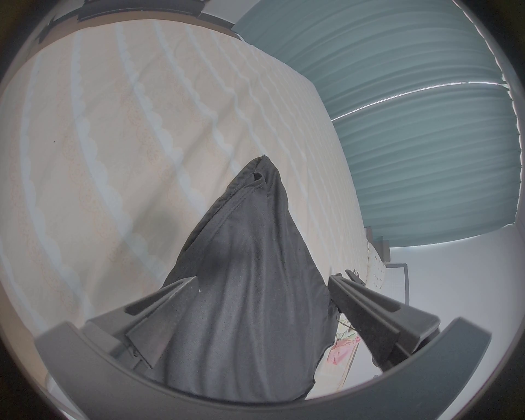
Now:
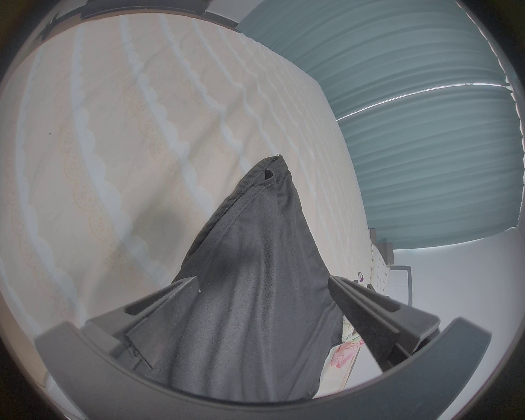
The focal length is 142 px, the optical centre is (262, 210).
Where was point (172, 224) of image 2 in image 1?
[168, 223]
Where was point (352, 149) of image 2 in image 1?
[347, 148]
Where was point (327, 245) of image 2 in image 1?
[319, 243]
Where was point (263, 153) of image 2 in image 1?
[253, 155]
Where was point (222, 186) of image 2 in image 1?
[214, 188]
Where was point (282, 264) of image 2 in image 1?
[272, 260]
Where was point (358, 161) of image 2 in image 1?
[353, 160]
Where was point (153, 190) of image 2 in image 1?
[150, 192]
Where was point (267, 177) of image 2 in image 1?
[256, 178]
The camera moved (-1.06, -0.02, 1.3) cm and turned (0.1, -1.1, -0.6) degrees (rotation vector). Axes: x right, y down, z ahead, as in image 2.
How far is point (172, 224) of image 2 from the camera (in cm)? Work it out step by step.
In image 1: (168, 223)
Lens distortion: too large to triangulate
Depth ≈ 11.4 cm
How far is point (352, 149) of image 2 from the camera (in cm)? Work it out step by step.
In image 1: (347, 148)
Lens distortion: too large to triangulate
Depth ≈ 118.3 cm
